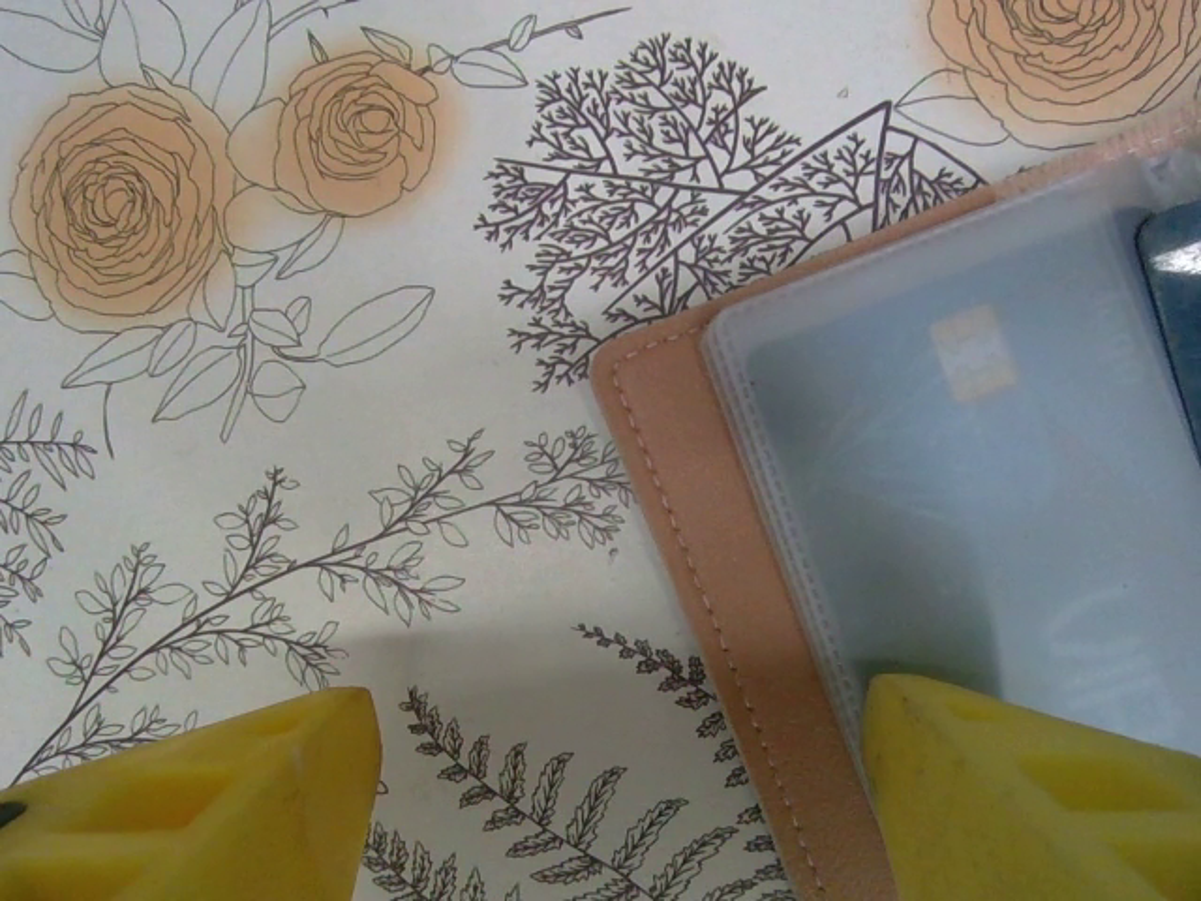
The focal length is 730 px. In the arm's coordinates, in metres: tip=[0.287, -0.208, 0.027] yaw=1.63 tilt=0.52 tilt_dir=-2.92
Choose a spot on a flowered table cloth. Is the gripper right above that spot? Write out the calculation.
Flowered table cloth: pixel (327, 244)
Spot straight below the gripper: (629, 691)
Gap right in the picture ≈ -0.045 m
Gap up in the picture ≈ 0.068 m
Picture right, in the arm's axes = (cos(yaw), sin(yaw)) = (cos(1.63), sin(1.63)) = (-0.059, 0.998)
Picture up, in the arm's axes = (-sin(yaw), cos(yaw)) = (-0.998, -0.059)
Move = gap right · picture right + gap up · picture up = -0.045 · (-0.059, 0.998) + 0.068 · (-0.998, -0.059) = (-0.065, -0.049) m
Target = tip + move = (0.287, -0.208) + (-0.065, -0.049) = (0.222, -0.257) m
Length of the move = √((-0.065)² + (-0.049)²) = 0.081 m
Lined up (within 0.02 m)? 0.081 ≥ 0.02, so no
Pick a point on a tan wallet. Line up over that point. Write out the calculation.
Tan wallet: pixel (652, 385)
Spot straight below the gripper: (629, 691)
Gap right in the picture ≈ 0.005 m
Gap up in the picture ≈ 0.044 m
Picture right, in the arm's axes = (cos(yaw), sin(yaw)) = (cos(1.63), sin(1.63)) = (-0.059, 0.998)
Picture up, in the arm's axes = (-sin(yaw), cos(yaw)) = (-0.998, -0.059)
Move = gap right · picture right + gap up · picture up = 0.005 · (-0.059, 0.998) + 0.044 · (-0.998, -0.059) = (-0.044, 0.002) m
Target = tip + move = (0.287, -0.208) + (-0.044, 0.002) = (0.243, -0.206) m
Length of the move = √((-0.044)² + 0.002²) = 0.044 m
Already lined up (within 0.02 m)? 0.044 ≥ 0.02, so no
